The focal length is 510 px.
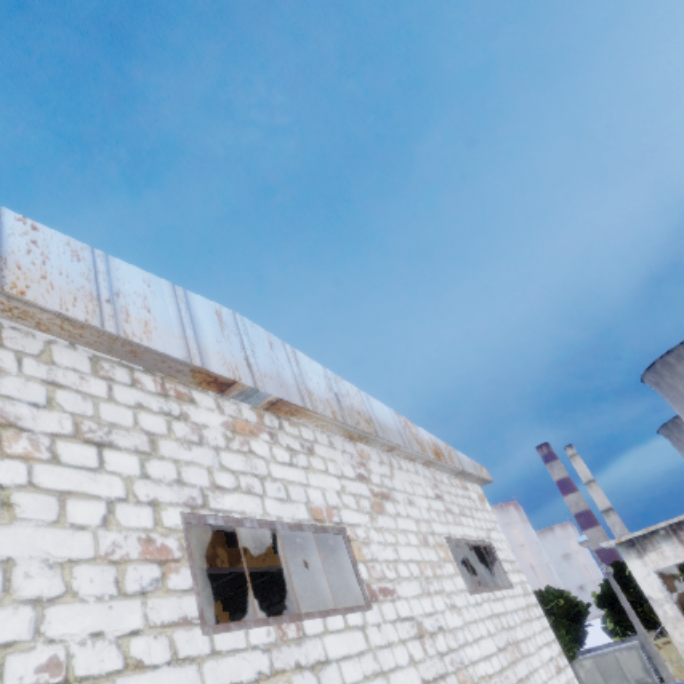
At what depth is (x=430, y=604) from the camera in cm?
736

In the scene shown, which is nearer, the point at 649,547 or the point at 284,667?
the point at 284,667

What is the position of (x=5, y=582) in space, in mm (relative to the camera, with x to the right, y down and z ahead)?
(-2054, 1471, 2771)

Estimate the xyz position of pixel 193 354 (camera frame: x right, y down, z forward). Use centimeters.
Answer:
(-162, 16, 537)

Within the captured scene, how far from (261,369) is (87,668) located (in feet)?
13.3

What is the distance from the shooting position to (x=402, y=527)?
8.10 meters

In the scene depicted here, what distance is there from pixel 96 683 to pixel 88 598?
526 millimetres

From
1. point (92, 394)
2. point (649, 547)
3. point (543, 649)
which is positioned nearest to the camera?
point (92, 394)

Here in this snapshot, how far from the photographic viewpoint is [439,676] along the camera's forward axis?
643 centimetres

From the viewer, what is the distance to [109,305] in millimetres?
4676

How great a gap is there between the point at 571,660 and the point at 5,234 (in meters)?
54.3

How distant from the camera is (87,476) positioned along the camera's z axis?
146 inches

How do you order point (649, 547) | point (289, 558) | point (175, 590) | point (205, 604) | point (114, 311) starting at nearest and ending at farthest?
point (175, 590), point (114, 311), point (289, 558), point (205, 604), point (649, 547)

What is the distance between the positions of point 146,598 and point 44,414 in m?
1.62

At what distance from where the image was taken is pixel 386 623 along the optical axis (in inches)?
240

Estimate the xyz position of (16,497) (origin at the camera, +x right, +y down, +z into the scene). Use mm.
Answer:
(-2203, 1055, 3139)

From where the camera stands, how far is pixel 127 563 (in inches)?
140

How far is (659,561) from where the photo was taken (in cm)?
2942

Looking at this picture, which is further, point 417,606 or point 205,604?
point 205,604

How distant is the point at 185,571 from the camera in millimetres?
3971

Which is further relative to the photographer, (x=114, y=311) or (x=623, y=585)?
(x=623, y=585)

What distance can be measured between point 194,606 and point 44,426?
6.13 ft

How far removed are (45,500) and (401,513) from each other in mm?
6162
